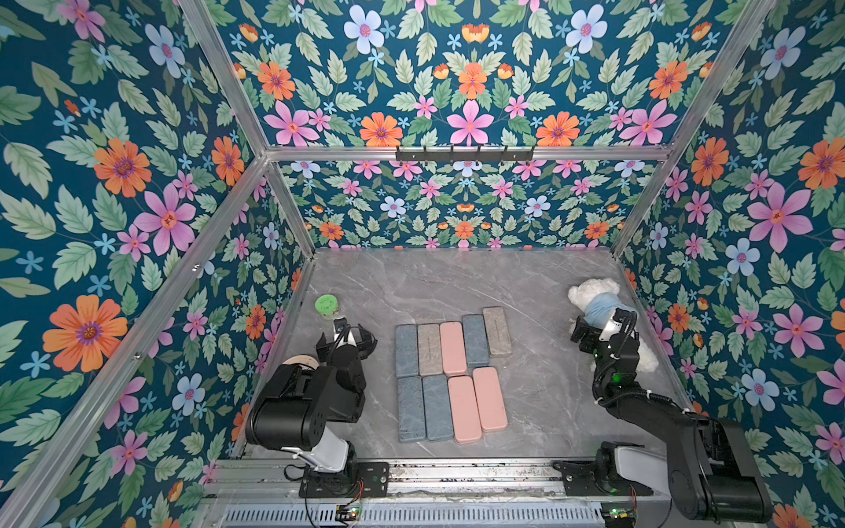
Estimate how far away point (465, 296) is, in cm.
109.1
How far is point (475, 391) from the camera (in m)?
0.859
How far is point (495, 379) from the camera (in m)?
0.884
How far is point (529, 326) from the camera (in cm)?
102.1
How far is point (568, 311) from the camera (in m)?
1.054
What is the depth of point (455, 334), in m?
0.971
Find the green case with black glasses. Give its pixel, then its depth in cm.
(497, 337), 95.9 cm
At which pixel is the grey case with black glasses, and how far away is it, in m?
(429, 335), 0.960 m
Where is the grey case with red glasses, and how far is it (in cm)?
(406, 350), 92.9 cm
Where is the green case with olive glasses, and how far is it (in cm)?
(475, 339), 94.8 cm
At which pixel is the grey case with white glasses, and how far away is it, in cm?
(412, 426), 80.2 cm
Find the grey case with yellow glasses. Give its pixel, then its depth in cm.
(436, 390), 85.8 cm
